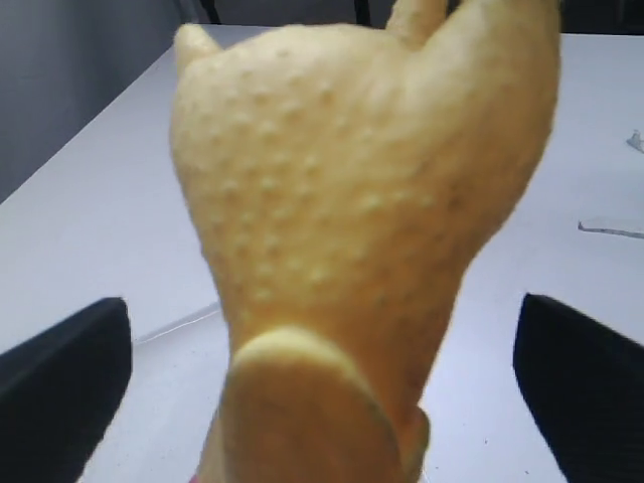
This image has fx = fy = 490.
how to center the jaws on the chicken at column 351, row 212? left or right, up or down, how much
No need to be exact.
Right by 0 cm, then up by 5 cm
